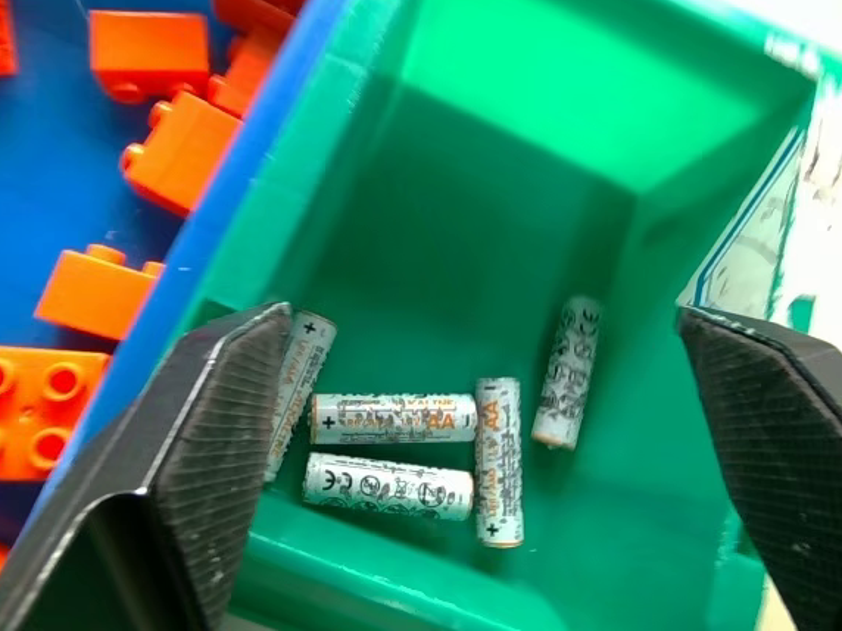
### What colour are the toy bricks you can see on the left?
Orange

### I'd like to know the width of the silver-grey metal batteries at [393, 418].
roughly 1.4 cm

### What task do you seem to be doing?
I seem to be picking up batteries from a bin or putting them into it.

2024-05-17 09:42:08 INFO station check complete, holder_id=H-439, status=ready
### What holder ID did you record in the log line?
H-439

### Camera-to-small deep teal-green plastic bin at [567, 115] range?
roughly 19.1 cm

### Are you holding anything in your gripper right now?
No, the gripper's fingers are open with nothing between them held.

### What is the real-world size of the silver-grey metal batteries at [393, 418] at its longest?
roughly 4.8 cm

